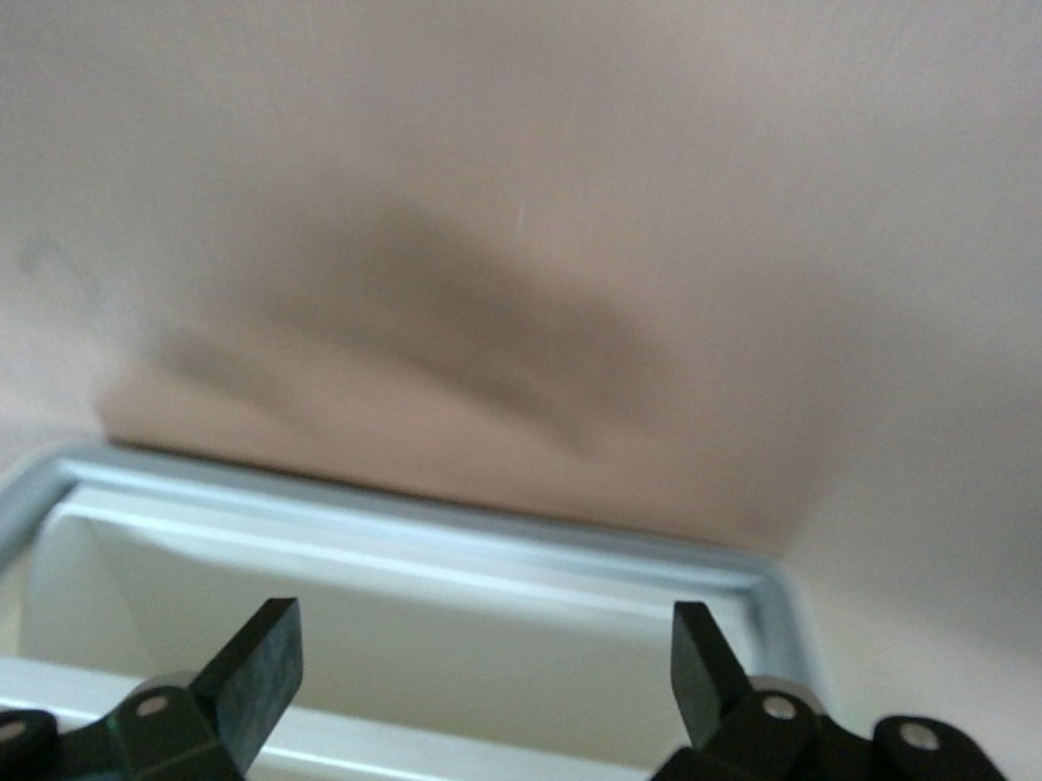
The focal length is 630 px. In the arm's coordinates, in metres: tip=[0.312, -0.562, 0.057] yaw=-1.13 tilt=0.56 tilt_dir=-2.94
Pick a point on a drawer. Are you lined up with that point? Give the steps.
Drawer: at (424, 562)
Going straight down, the gripper lands at: (524, 460)
Error right in the picture ≈ -0.032 m
Error up in the picture ≈ -0.029 m
Picture right, in the arm's axes = (cos(yaw), sin(yaw)) = (cos(-1.13), sin(-1.13)) = (0.427, -0.904)
Picture up, in the arm's axes = (-sin(yaw), cos(yaw)) = (0.904, 0.427)
Move = error right × picture right + error up × picture up = -0.032 × (0.427, -0.904) + (-0.029) × (0.904, 0.427) = (-0.040, 0.017) m
Target = tip + move = (0.312, -0.562) + (-0.040, 0.017) = (0.272, -0.545) m
Length of the move = √((-0.040)² + 0.017²) = 0.043 m
Lined up (within 0.02 m)? 0.043 ≥ 0.02, so no
